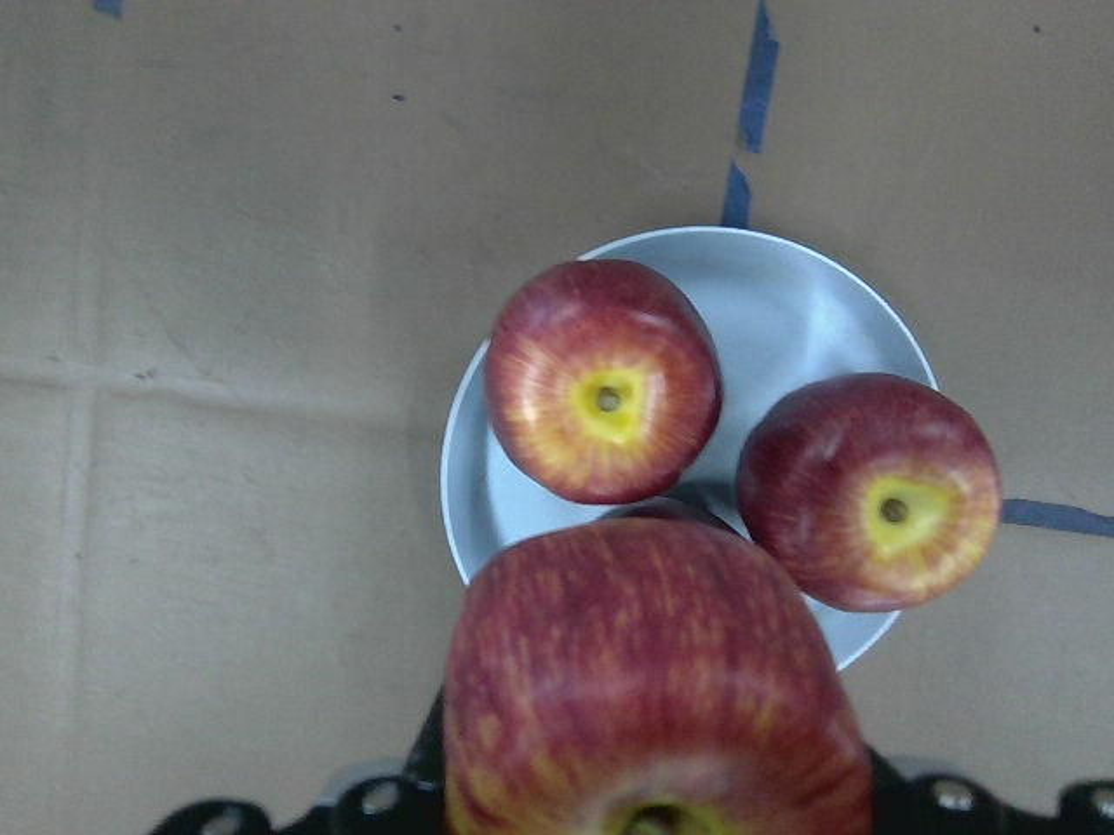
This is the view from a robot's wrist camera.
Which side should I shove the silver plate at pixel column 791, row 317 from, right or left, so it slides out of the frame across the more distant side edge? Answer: right
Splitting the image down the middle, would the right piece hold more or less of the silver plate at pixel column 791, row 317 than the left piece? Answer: more
